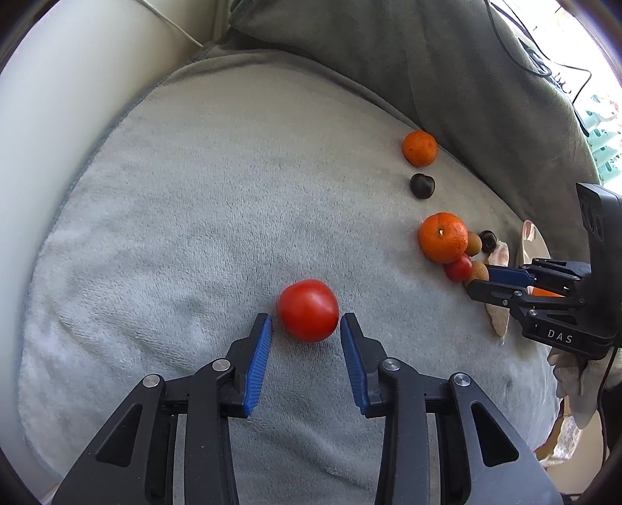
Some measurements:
Query: Edge to edge, how wide is the cherry tomato at x=307, y=305? Round it.
Result: ~3 centimetres
Query: Quick check: how far is the dark fruit at x=422, y=185 from the cherry tomato at x=307, y=305? Round it.
Result: ~16 centimetres
